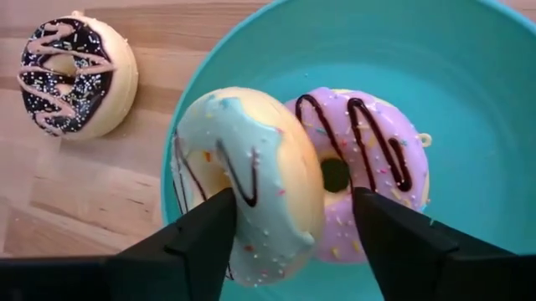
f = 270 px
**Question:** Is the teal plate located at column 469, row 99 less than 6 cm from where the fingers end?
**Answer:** No.

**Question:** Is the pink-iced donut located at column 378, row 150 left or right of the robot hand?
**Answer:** Right.

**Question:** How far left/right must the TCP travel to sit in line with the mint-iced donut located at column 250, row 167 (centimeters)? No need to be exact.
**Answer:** Left 2 cm.

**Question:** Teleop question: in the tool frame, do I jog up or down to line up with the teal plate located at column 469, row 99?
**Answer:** Up.

